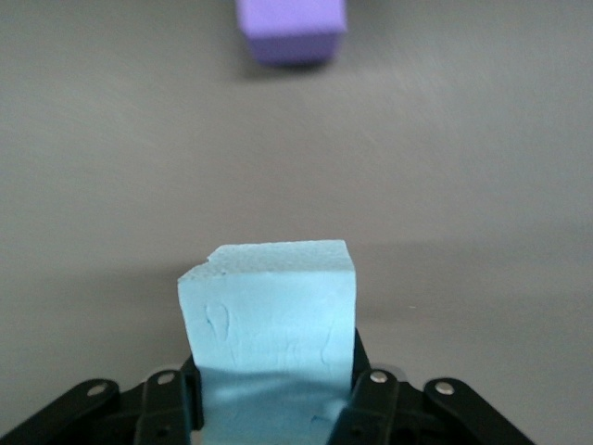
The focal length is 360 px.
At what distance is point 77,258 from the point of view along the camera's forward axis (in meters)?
0.294

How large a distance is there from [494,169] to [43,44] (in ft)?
1.193

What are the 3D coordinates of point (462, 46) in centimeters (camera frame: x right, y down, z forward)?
(12.5, -13.5, 27.1)

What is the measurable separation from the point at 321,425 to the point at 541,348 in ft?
0.879

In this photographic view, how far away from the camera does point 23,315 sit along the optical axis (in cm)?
30.1

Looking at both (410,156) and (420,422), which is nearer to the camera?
(420,422)

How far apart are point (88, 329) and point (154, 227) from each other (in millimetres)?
107

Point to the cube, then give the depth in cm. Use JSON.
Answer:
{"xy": [270, 320], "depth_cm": 11.9}

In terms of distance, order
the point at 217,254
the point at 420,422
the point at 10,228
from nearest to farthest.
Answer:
the point at 420,422 < the point at 217,254 < the point at 10,228

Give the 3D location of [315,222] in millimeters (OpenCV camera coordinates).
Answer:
(13, -2, 290)

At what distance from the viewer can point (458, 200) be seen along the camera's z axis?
28.7 centimetres

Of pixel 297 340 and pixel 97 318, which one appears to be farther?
pixel 97 318

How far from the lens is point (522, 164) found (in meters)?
0.283

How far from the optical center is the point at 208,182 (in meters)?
0.286

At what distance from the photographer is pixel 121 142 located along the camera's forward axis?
11.08 inches

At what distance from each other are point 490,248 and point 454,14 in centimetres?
18.5

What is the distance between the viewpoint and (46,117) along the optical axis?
0.915 ft

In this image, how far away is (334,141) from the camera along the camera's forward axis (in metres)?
0.281
